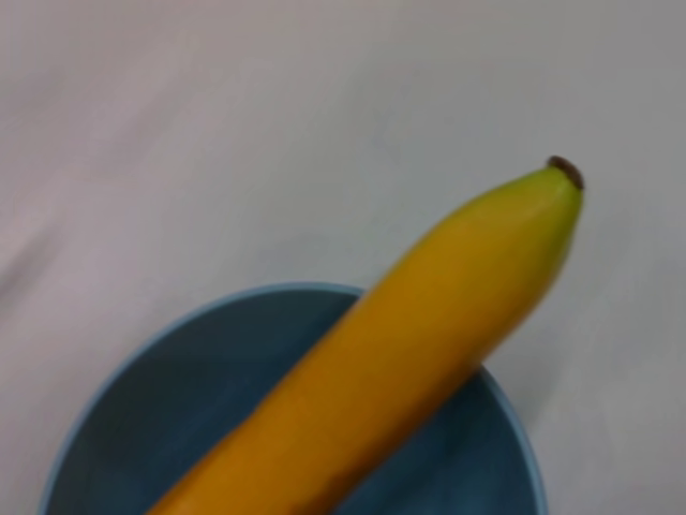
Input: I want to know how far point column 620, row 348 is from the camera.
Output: Approx. 261 mm
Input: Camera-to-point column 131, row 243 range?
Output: Approx. 336 mm
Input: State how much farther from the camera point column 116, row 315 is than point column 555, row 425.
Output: Approx. 65 mm
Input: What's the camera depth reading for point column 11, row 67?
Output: Approx. 432 mm
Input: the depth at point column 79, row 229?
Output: Approx. 348 mm
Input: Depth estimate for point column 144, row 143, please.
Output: Approx. 372 mm
